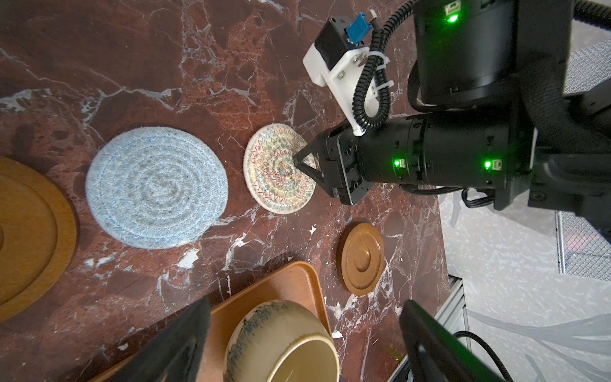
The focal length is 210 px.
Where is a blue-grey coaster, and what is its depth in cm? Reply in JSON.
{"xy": [155, 185], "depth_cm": 19.3}
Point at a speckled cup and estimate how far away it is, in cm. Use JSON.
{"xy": [281, 348], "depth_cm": 17.1}
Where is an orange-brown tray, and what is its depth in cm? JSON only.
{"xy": [293, 283], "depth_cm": 28.0}
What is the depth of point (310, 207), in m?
0.30
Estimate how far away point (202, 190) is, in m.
0.22
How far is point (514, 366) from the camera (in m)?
0.57
